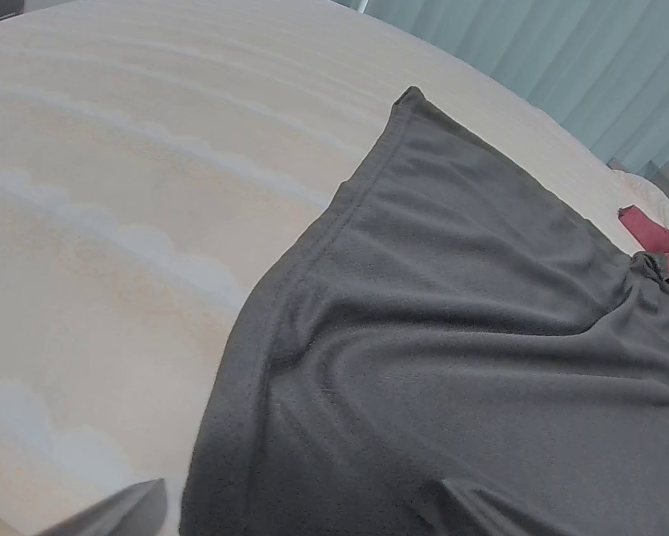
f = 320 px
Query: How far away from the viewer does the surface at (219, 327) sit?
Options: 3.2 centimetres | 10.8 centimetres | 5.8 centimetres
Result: 10.8 centimetres
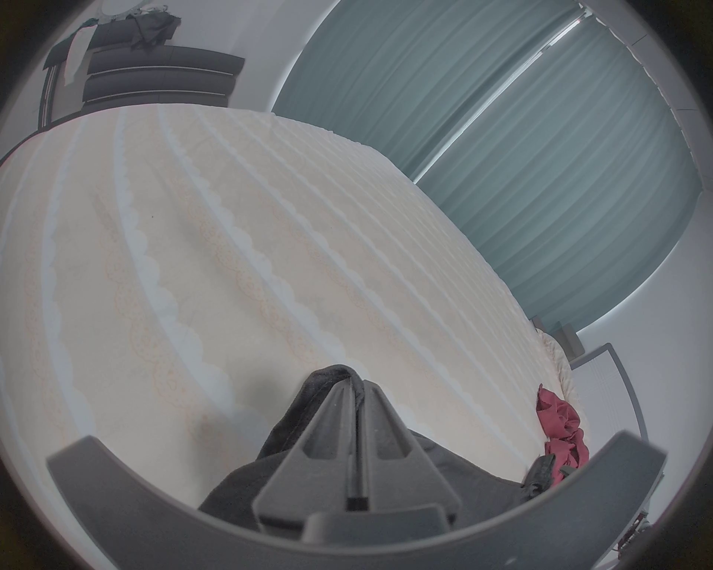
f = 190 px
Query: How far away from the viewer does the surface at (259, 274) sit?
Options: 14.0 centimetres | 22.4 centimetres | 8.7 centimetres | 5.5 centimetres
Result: 14.0 centimetres
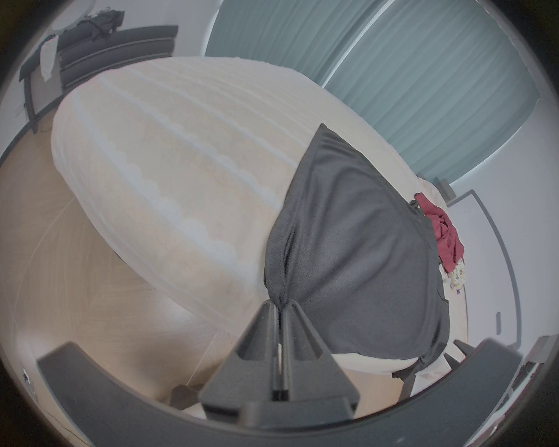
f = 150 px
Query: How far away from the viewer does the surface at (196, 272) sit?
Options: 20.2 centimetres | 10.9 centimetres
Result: 10.9 centimetres
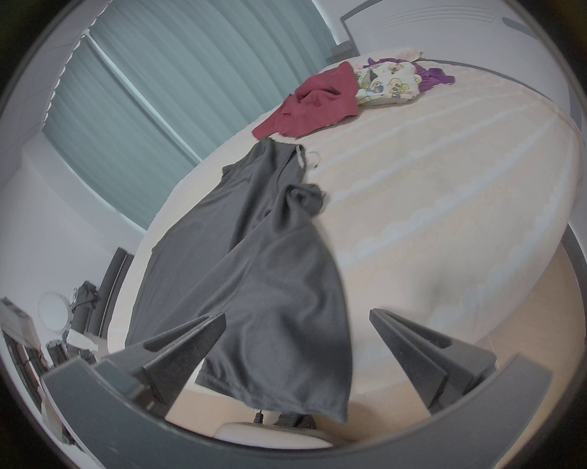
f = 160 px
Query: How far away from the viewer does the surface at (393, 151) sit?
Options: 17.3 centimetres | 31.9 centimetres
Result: 17.3 centimetres
